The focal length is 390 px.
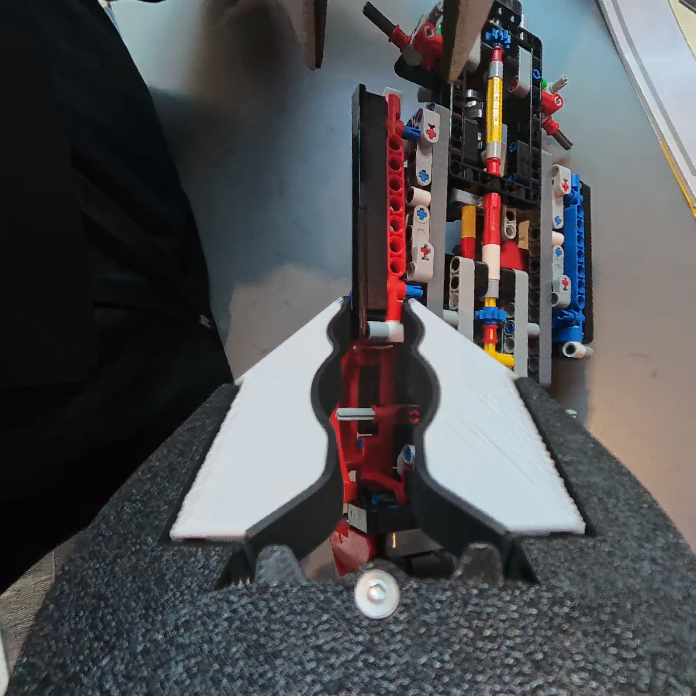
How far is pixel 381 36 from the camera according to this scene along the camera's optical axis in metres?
0.28

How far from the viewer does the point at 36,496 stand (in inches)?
8.78

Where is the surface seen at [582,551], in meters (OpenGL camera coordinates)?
(0.036, -0.031, -0.058)

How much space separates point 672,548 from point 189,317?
309 mm

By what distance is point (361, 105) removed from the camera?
14.9 cm

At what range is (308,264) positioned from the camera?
30.3 centimetres

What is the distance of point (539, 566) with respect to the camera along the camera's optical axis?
0.06 metres

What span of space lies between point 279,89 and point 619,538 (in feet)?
1.22

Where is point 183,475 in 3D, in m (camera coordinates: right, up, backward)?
(-0.030, -0.023, -0.075)

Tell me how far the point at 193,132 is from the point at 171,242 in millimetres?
140

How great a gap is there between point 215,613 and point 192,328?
0.28 m

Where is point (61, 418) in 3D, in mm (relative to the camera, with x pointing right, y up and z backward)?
(-151, -38, -224)

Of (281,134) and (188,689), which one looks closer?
(188,689)

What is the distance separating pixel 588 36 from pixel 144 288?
311 mm

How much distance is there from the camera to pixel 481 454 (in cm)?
7.5

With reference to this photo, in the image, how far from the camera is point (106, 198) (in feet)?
0.82

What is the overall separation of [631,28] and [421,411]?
0.831 ft

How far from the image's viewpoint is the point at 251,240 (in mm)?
331

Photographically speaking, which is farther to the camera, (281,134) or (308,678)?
(281,134)

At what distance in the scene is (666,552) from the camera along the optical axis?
57 millimetres
